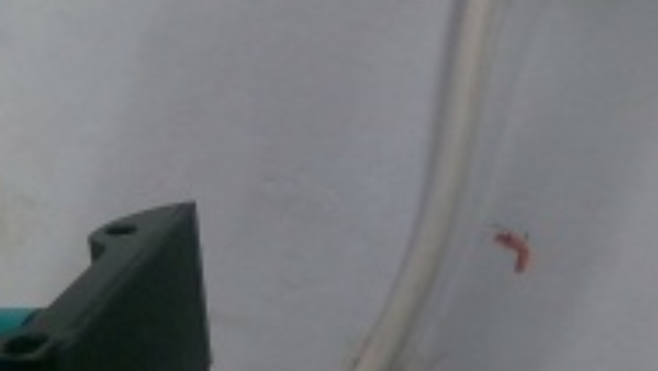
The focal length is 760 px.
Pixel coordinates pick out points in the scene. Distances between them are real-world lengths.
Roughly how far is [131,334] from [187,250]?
0.024 meters

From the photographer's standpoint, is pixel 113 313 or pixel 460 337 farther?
pixel 460 337

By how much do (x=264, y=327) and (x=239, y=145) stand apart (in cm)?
4.7

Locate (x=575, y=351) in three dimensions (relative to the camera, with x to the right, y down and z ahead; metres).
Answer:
(0.062, 0.042, 0.184)

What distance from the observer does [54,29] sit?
0.211 meters

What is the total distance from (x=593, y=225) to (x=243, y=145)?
9.1cm

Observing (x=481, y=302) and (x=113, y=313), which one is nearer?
(x=113, y=313)

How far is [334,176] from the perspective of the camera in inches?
7.73

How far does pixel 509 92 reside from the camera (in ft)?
0.622

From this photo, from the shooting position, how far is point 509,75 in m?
0.190

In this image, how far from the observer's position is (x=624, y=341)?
18.2 centimetres

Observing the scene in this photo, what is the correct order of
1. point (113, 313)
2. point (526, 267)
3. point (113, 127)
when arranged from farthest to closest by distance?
1. point (113, 127)
2. point (526, 267)
3. point (113, 313)

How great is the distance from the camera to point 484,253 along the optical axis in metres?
0.189

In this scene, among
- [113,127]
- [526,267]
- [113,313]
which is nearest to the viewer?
[113,313]

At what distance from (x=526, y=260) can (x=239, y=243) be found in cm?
7.4

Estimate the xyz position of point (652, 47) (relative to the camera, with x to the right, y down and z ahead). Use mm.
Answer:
(80, -34, 184)

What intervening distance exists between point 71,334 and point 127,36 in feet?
0.474

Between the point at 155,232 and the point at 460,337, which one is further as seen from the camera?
the point at 460,337

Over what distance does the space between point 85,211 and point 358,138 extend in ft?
0.246

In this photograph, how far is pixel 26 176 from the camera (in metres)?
0.211

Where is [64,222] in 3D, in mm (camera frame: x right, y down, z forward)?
(-69, 10, 209)

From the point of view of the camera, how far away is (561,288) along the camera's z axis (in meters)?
0.185

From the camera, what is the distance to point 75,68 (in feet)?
0.688
